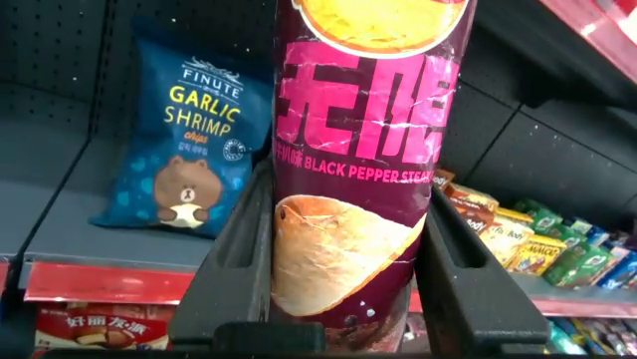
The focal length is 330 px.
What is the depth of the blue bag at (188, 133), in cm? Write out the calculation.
Physical size ≈ 21.9 cm
Edges: (168, 226), (207, 53)
Size in the image = √((207 - 168)² + (226 - 53)²) = 177 px
Distance from the camera = focal length · physical size / size in the image = 330 · 21.9 / 177 = 40.8 cm
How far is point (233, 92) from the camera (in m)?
0.401
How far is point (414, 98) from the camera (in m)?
0.078
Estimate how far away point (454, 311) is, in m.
0.075
